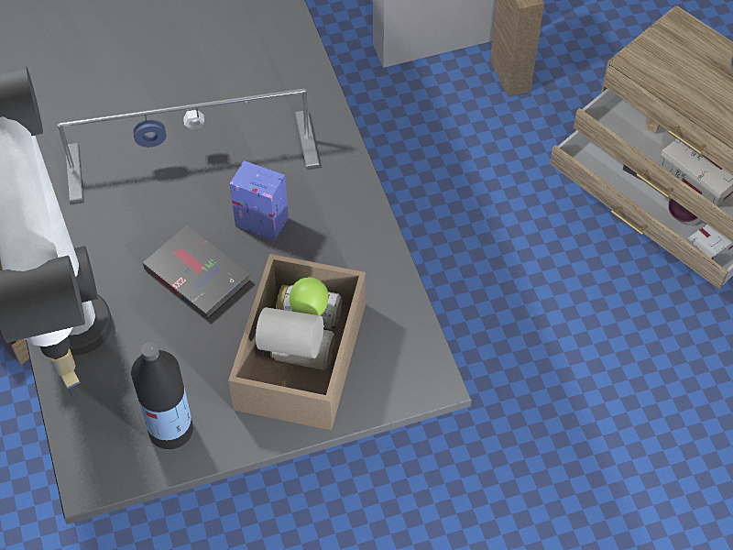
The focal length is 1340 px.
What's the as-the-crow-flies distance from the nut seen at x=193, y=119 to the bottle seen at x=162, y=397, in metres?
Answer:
0.73 meters
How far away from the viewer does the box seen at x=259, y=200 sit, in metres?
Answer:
2.77 meters
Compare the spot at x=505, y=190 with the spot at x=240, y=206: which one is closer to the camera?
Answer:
the spot at x=240, y=206
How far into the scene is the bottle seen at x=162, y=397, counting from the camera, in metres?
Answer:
2.43 meters
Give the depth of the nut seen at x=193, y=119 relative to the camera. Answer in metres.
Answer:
2.90 meters
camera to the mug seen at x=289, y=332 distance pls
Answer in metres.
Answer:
2.56 meters
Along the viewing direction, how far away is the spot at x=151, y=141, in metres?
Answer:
2.90 meters
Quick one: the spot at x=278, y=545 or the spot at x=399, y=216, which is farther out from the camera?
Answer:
the spot at x=399, y=216
